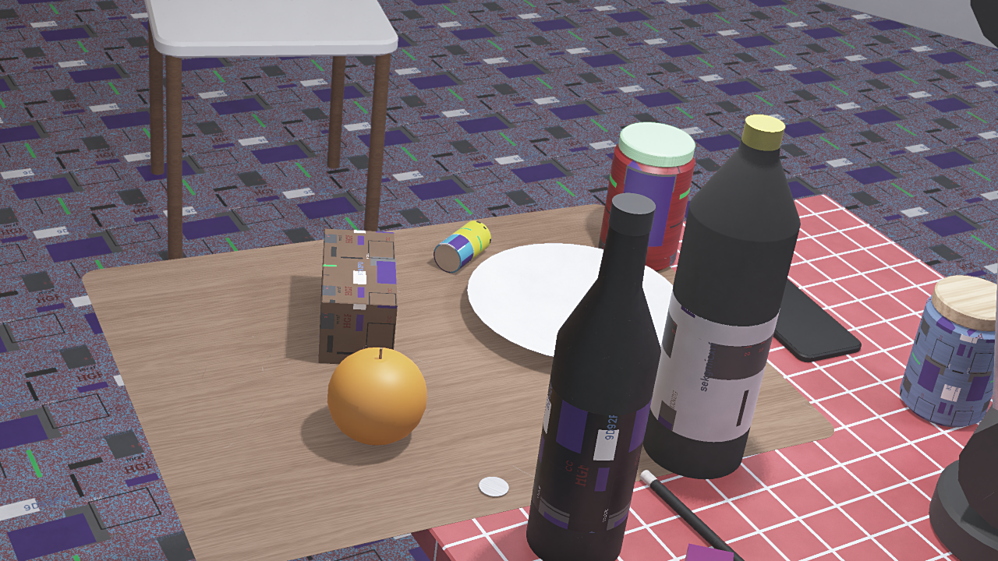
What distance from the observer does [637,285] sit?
1.00m

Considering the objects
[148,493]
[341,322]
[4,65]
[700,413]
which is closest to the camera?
[700,413]

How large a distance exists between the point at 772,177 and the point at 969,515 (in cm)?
32.3

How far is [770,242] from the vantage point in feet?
3.60

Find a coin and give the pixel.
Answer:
(493, 487)

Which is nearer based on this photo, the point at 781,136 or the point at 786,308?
the point at 781,136

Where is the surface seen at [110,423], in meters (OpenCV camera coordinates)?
(-0.628, 0.231, 2.321)

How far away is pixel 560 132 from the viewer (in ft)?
11.33

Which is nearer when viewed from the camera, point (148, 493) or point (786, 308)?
point (786, 308)

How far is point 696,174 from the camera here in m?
3.34

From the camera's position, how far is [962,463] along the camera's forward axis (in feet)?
3.70

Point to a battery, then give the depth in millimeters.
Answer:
(461, 246), 1445 millimeters

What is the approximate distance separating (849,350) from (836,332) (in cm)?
2.9

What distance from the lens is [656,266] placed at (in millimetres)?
1491

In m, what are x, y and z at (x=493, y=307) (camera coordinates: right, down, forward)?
(-0.005, 0.026, 1.387)

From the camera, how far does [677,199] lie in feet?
4.78

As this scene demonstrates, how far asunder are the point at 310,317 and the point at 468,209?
5.667ft

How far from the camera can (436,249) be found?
145.0 centimetres

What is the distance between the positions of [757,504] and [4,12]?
3061mm
